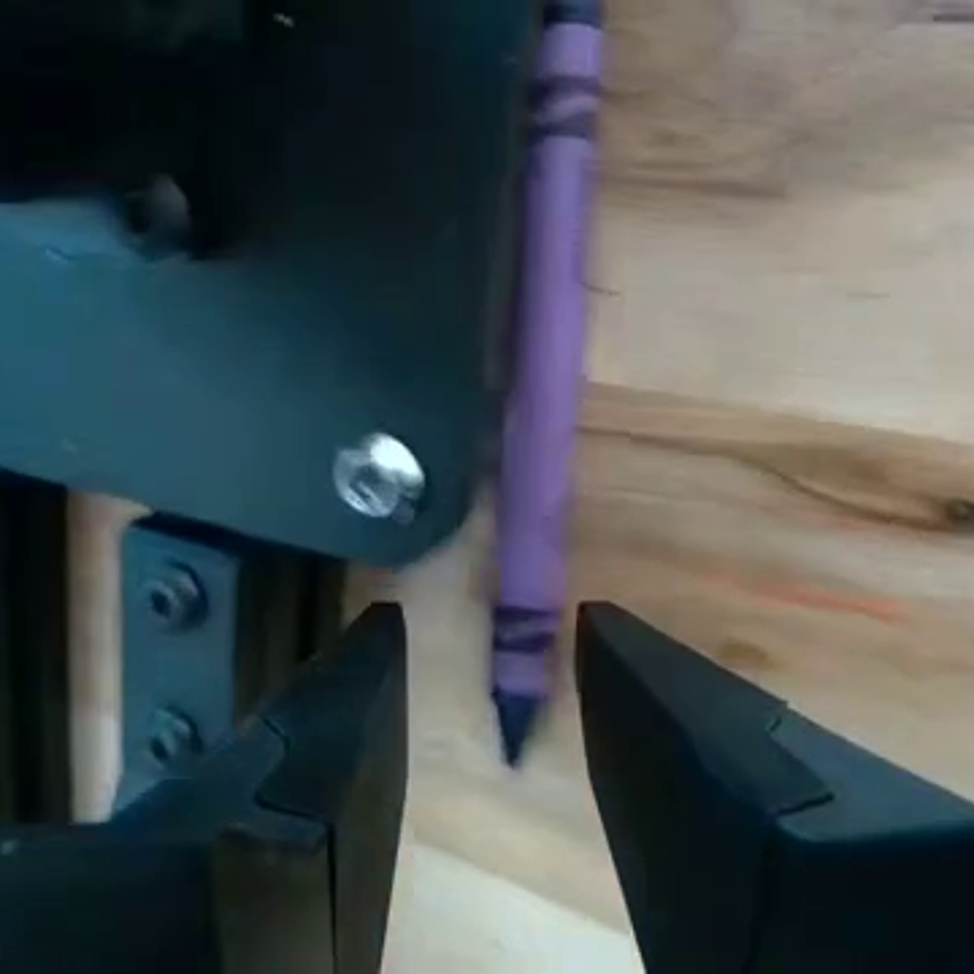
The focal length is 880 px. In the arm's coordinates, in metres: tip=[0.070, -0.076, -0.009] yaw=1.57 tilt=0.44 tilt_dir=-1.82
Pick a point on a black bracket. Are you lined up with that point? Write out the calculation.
Black bracket: at (93, 247)
Where the gripper would land: (512, 636)
Offset right in the image ≈ -0.044 m
Offset up in the image ≈ 0.048 m
Image right, in the arm's axes = (cos(yaw), sin(yaw)) = (cos(1.57), sin(1.57)) = (0.001, 1.000)
Image up, in the arm's axes = (-sin(yaw), cos(yaw)) = (-1.000, 0.001)
Move = offset right × image right + offset up × image up = -0.044 × (0.001, 1.000) + 0.048 × (-1.000, 0.001) = (-0.048, -0.044) m
New position = tip + move = (0.070, -0.076) + (-0.048, -0.044) = (0.022, -0.120) m
Length of the move = √((-0.048)² + (-0.044)²) = 0.065 m
Lined up (within 0.02 m)? 0.065 ≥ 0.02, so no
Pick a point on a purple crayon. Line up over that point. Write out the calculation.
Purple crayon: at (542, 355)
Where the gripper would land: (512, 636)
Offset right in the image ≈ 0.002 m
Offset up in the image ≈ 0.036 m
Image right, in the arm's axes = (cos(yaw), sin(yaw)) = (cos(1.57), sin(1.57)) = (0.001, 1.000)
Image up, in the arm's axes = (-sin(yaw), cos(yaw)) = (-1.000, 0.001)
Move = offset right × image right + offset up × image up = 0.002 × (0.001, 1.000) + 0.036 × (-1.000, 0.001) = (-0.036, 0.002) m
New position = tip + move = (0.070, -0.076) + (-0.036, 0.002) = (0.034, -0.074) m
Length of the move = √((-0.036)² + 0.002²) = 0.036 m
Lined up already (within 0.02 m)? 0.036 ≥ 0.02, so no
